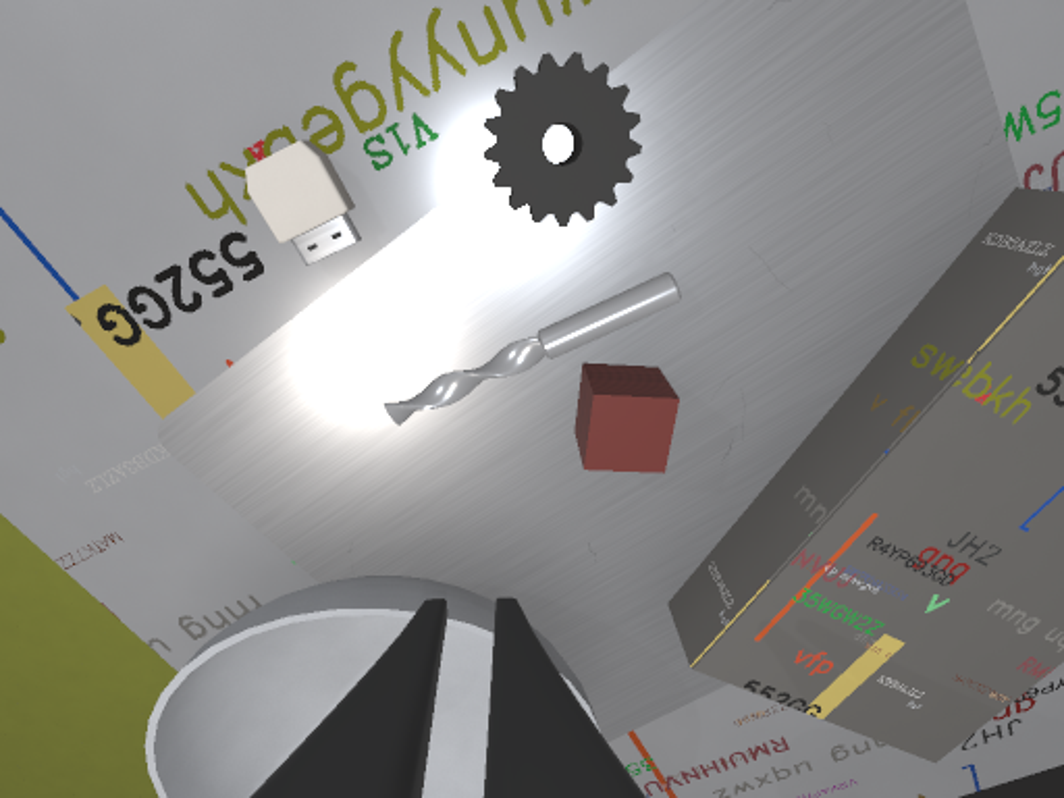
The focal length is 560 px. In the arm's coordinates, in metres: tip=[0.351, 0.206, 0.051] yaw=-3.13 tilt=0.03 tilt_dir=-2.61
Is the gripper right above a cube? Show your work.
Cube: pixel (624, 418)
Going straight down, the gripper lands at: (488, 373)
Offset right in the image ≈ 0.045 m
Offset up in the image ≈ -0.010 m
Image right, in the arm's axes = (cos(yaw), sin(yaw)) = (cos(-3.13), sin(-3.13)) = (-1.000, -0.012)
Image up, in the arm's axes = (-sin(yaw), cos(yaw)) = (0.012, -1.000)
Move = offset right * image right + offset up * image up = 0.045 * (-1.000, -0.012) + (-0.010) * (0.012, -1.000) = (-0.045, 0.009) m
Target = tip + move = (0.351, 0.206) + (-0.045, 0.009) = (0.306, 0.215) m
Distance to move = sqrt((-0.045)^2 + 0.009^2) = 0.046 m
Lined up (within 0.02 m)? 0.046 >= 0.02, so no
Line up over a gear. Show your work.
Gear: pixel (593, 125)
Going straight down, the gripper lands at: (488, 373)
Offset right in the image ≈ 0.032 m
Offset up in the image ≈ 0.079 m
Image right, in the arm's axes = (cos(yaw), sin(yaw)) = (cos(-3.13), sin(-3.13)) = (-1.000, -0.012)
Image up, in the arm's axes = (-sin(yaw), cos(yaw)) = (0.012, -1.000)
Move = offset right * image right + offset up * image up = 0.032 * (-1.000, -0.012) + 0.079 * (0.012, -1.000) = (-0.031, -0.079) m
Target = tip + move = (0.351, 0.206) + (-0.031, -0.079) = (0.320, 0.127) m
Distance to move = sqrt((-0.031)^2 + (-0.079)^2) = 0.085 m
Already lined up (within 0.02 m)? 0.085 >= 0.02, so no
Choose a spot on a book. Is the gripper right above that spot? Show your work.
Book: pixel (913, 516)
Going straight down, the gripper lands at: (488, 373)
Offset right in the image ≈ 0.150 m
Offset up in the image ≈ -0.048 m
Image right, in the arm's axes = (cos(yaw), sin(yaw)) = (cos(-3.13), sin(-3.13)) = (-1.000, -0.012)
Image up, in the arm's axes = (-sin(yaw), cos(yaw)) = (0.012, -1.000)
Move = offset right * image right + offset up * image up = 0.150 * (-1.000, -0.012) + (-0.048) * (0.012, -1.000) = (-0.151, 0.046) m
Target = tip + move = (0.351, 0.206) + (-0.151, 0.046) = (0.200, 0.252) m
Distance to move = sqrt((-0.151)^2 + 0.046^2) = 0.158 m
Lined up (within 0.02 m)? 0.158 >= 0.02, so no
